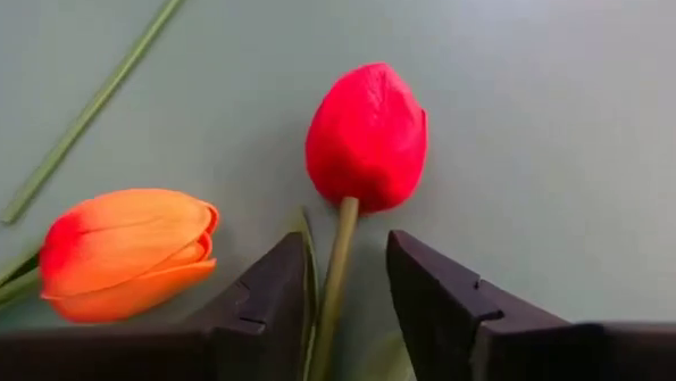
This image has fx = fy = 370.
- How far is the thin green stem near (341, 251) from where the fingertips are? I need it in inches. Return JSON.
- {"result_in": 0.6}
